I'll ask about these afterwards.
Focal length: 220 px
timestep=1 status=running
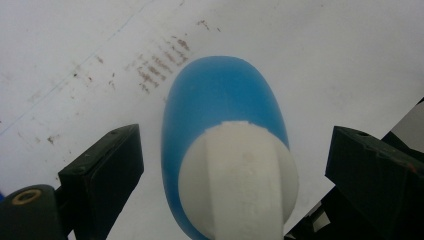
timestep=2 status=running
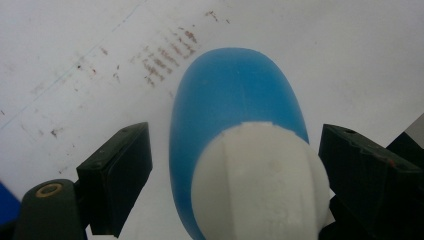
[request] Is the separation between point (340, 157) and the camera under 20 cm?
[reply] yes
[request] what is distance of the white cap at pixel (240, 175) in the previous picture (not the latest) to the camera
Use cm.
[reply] The distance between the lens and the white cap at pixel (240, 175) in the previous picture (not the latest) is 5.0 cm.
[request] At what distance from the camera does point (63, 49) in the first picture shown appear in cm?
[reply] Seen from the camera, point (63, 49) in the first picture shown lies at a depth of 23.9 cm.
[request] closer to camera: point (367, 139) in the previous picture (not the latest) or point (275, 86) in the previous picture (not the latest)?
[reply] Between point (367, 139) in the previous picture (not the latest) and point (275, 86) in the previous picture (not the latest), the one that comes first in depth is point (367, 139) in the previous picture (not the latest).
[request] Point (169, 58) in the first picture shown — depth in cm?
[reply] The camera sees point (169, 58) in the first picture shown at a depth of 24.4 cm.
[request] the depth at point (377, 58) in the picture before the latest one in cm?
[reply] The distance between the lens and point (377, 58) in the picture before the latest one is 25.7 cm.
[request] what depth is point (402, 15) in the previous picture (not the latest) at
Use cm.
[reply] The z-distance from the camera to point (402, 15) in the previous picture (not the latest) is 26.0 cm.
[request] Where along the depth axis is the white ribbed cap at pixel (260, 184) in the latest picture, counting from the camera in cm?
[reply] The depth of the white ribbed cap at pixel (260, 184) in the latest picture is 4.3 cm.
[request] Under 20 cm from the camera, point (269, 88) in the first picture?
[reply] no
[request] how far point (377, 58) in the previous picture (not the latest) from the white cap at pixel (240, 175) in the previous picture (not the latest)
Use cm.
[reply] Straight-line distance, point (377, 58) in the previous picture (not the latest) to the white cap at pixel (240, 175) in the previous picture (not the latest): 29.6 cm.
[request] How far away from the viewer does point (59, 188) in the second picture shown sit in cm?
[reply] From the look of it, point (59, 188) in the second picture shown is 6.3 cm from the camera.
